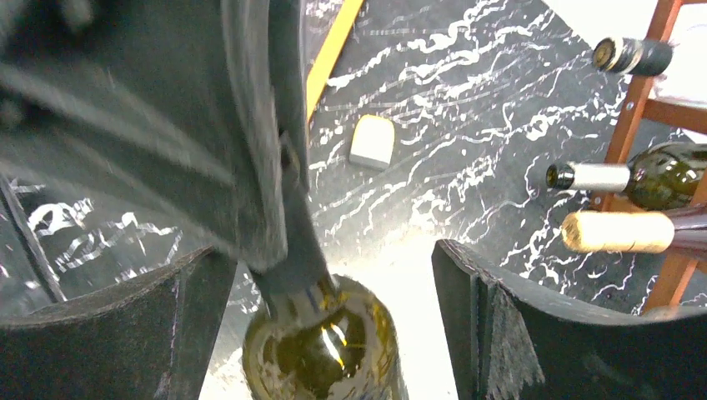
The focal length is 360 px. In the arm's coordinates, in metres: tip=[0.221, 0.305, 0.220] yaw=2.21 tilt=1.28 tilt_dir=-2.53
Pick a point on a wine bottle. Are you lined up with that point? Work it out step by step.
Wine bottle: at (320, 345)
Spot straight below the gripper: (321, 310)
Offset right in the image ≈ -0.004 m
Offset up in the image ≈ -0.038 m
Image right, in the arm's axes = (cos(yaw), sin(yaw)) = (cos(2.21), sin(2.21)) = (-0.597, 0.803)
Image up, in the arm's axes = (-sin(yaw), cos(yaw)) = (-0.803, -0.597)
Move = offset right × image right + offset up × image up = -0.004 × (-0.597, 0.803) + (-0.038) × (-0.803, -0.597) = (0.033, 0.019) m
Goal = tip + move = (0.221, 0.305) + (0.033, 0.019) = (0.254, 0.324) m
Length of the move = √(0.033² + 0.019²) = 0.038 m
Lined up (within 0.02 m)? 0.038 ≥ 0.02, so no
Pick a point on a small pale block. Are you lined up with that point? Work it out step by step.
Small pale block: at (374, 133)
Spot straight below the gripper: (321, 310)
Offset right in the image ≈ 0.051 m
Offset up in the image ≈ 0.180 m
Image right, in the arm's axes = (cos(yaw), sin(yaw)) = (cos(2.21), sin(2.21)) = (-0.597, 0.803)
Image up, in the arm's axes = (-sin(yaw), cos(yaw)) = (-0.803, -0.597)
Move = offset right × image right + offset up × image up = 0.051 × (-0.597, 0.803) + 0.180 × (-0.803, -0.597) = (-0.175, -0.067) m
Goal = tip + move = (0.221, 0.305) + (-0.175, -0.067) = (0.046, 0.238) m
Length of the move = √((-0.175)² + (-0.067)²) = 0.187 m
Lined up (within 0.02 m)? 0.187 ≥ 0.02, so no
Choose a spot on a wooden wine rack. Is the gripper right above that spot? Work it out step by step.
Wooden wine rack: at (679, 116)
Spot straight below the gripper: (321, 310)
Offset right in the image ≈ 0.312 m
Offset up in the image ≈ 0.155 m
Image right, in the arm's axes = (cos(yaw), sin(yaw)) = (cos(2.21), sin(2.21)) = (-0.597, 0.803)
Image up, in the arm's axes = (-sin(yaw), cos(yaw)) = (-0.803, -0.597)
Move = offset right × image right + offset up × image up = 0.312 × (-0.597, 0.803) + 0.155 × (-0.803, -0.597) = (-0.311, 0.158) m
Goal = tip + move = (0.221, 0.305) + (-0.311, 0.158) = (-0.090, 0.463) m
Length of the move = √((-0.311)² + 0.158²) = 0.349 m
Lined up (within 0.02 m)? 0.349 ≥ 0.02, so no
